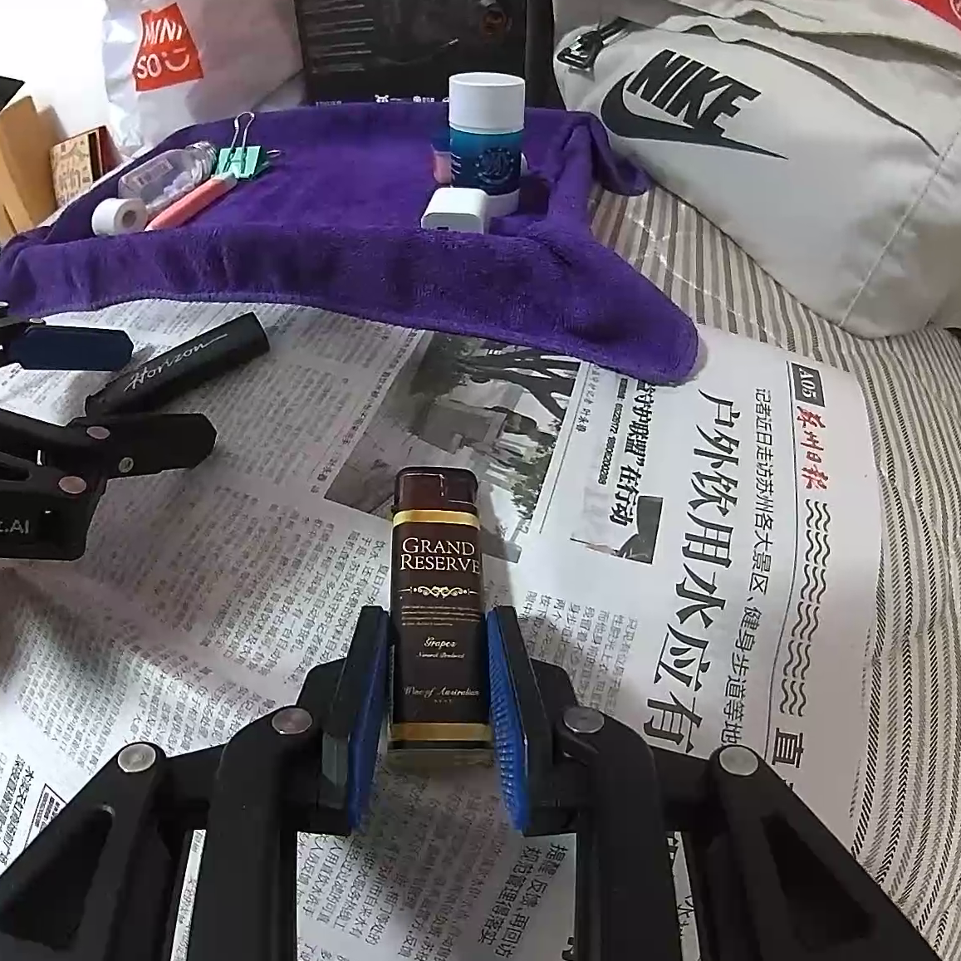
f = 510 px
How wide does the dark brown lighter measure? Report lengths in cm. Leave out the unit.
2.1

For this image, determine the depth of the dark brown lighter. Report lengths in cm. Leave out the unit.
10.7

